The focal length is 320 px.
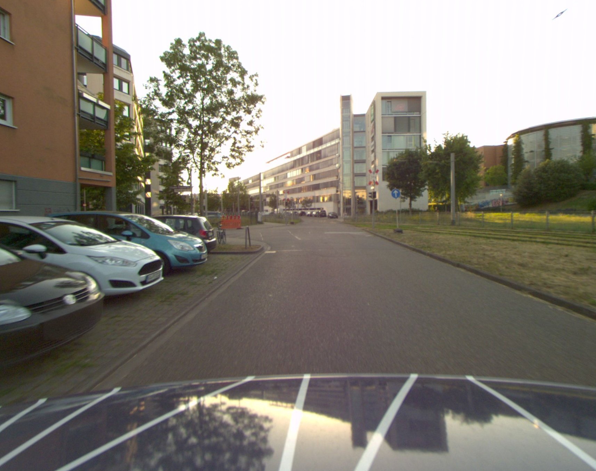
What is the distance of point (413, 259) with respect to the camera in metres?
10.9

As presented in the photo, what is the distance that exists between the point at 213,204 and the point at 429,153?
5517cm

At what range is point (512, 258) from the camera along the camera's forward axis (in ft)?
31.6

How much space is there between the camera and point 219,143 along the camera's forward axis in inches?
482

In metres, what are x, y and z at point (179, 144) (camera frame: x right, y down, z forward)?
(-5.01, -3.91, 13.55)

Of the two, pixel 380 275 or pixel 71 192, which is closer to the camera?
pixel 380 275

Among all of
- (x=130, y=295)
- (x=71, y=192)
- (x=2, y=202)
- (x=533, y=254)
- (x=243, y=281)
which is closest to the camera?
(x=130, y=295)

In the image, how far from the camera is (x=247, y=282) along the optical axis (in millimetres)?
7902

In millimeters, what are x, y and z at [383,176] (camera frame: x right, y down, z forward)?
(16925, -11560, 60786)

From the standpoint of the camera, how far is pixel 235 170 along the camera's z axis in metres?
15.6

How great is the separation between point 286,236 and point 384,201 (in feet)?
143

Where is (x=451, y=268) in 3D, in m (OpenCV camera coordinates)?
(4.41, 0.94, 8.94)

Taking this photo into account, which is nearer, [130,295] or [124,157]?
[130,295]

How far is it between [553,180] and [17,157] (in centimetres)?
8079

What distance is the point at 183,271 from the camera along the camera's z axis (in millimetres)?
7847

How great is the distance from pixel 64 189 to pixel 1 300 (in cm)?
1218

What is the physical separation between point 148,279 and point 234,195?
33254mm

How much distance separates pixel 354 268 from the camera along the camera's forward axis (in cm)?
910

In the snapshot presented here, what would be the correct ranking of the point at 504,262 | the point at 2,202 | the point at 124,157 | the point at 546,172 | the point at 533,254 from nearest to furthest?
the point at 504,262 < the point at 533,254 < the point at 2,202 < the point at 124,157 < the point at 546,172

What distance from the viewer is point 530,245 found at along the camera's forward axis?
12.2 meters

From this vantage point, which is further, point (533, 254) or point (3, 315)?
point (533, 254)

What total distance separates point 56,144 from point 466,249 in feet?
53.9

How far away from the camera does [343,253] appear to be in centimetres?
1225
